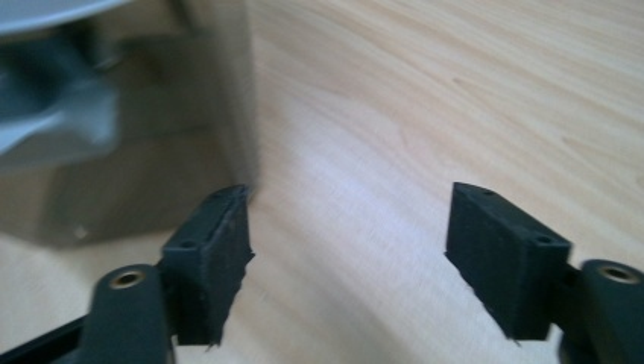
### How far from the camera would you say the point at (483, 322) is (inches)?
Around 5.4 in.

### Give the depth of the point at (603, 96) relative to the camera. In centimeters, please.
Roughly 20.5 cm from the viewpoint.

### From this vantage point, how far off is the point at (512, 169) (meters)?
Estimated at 0.179 m.

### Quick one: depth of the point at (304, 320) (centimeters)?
Somewhere near 14.2 cm.

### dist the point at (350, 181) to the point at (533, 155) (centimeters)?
The distance is about 10.4 cm.

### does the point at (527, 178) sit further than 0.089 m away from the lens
yes

